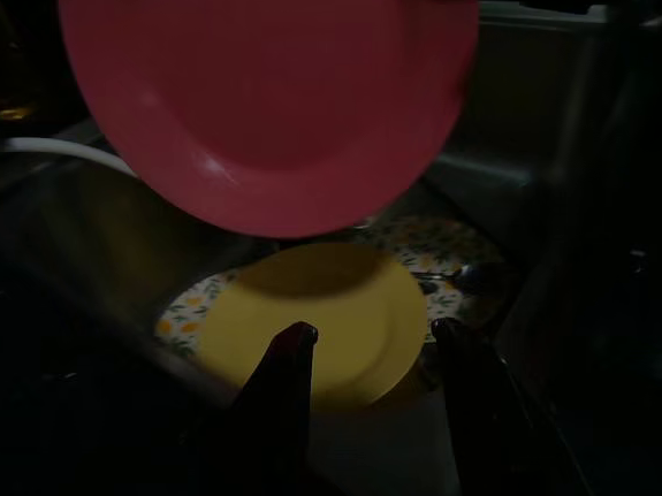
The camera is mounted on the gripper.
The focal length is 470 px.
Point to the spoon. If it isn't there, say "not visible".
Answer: (x=463, y=277)
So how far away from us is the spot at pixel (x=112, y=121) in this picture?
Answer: I'd say 288 mm.
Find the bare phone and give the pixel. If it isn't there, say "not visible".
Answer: not visible
